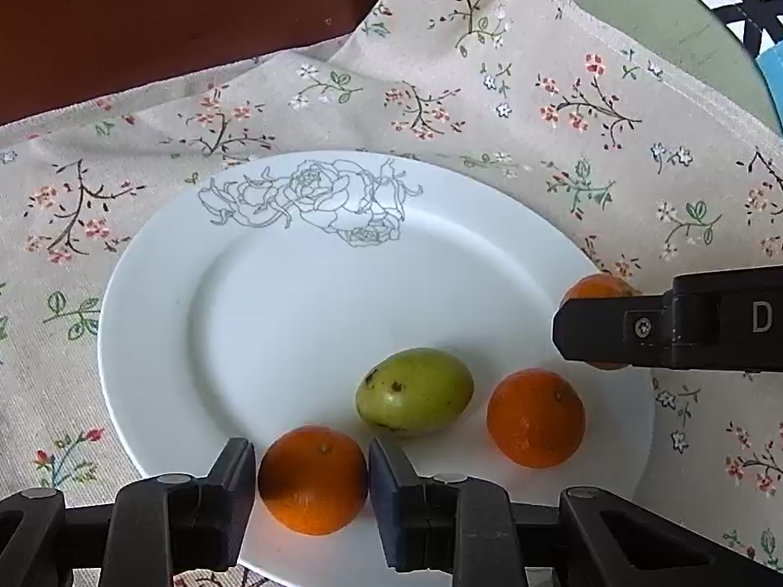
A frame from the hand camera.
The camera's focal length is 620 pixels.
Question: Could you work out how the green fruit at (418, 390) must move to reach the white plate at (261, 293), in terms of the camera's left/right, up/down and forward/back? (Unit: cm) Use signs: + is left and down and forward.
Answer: [5.1, -3.0, 4.7]

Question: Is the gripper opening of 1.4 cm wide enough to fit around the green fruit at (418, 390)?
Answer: nope

